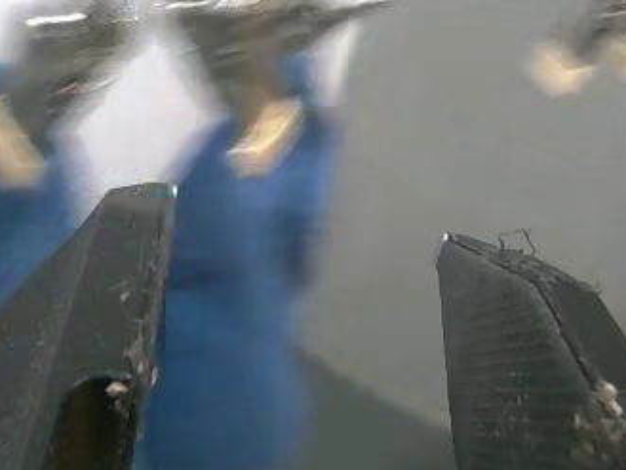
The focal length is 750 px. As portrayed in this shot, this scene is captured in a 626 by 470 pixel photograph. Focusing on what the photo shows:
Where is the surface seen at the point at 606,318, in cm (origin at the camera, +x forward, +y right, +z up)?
(8.1, 3.1, -0.9)

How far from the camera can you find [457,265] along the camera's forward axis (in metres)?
0.102

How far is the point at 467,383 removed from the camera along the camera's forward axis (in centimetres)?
9.3

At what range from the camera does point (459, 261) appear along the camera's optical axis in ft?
0.332

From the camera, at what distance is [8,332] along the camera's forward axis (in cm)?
6.9

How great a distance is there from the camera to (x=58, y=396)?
61 millimetres

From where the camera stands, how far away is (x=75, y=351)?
66 mm

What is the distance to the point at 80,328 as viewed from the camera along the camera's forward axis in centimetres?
6.8

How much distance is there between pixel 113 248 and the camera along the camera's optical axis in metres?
0.079

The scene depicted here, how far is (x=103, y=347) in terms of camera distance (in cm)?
6.6
